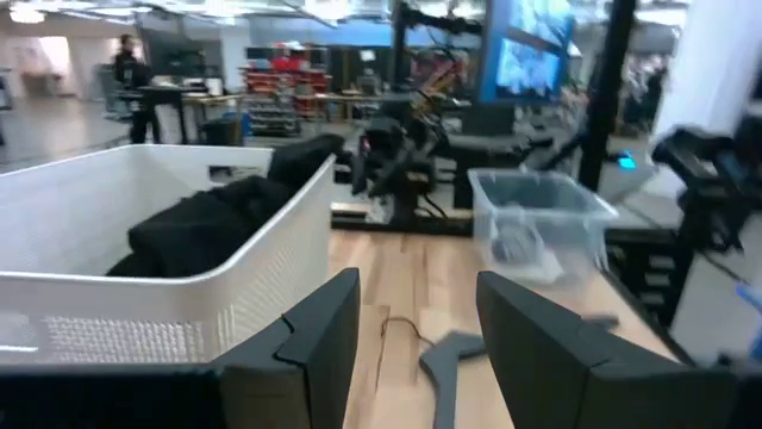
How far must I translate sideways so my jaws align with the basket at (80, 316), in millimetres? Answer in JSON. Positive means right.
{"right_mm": -168}
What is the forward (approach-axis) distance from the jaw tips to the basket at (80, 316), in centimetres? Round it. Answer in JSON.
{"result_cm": 7}
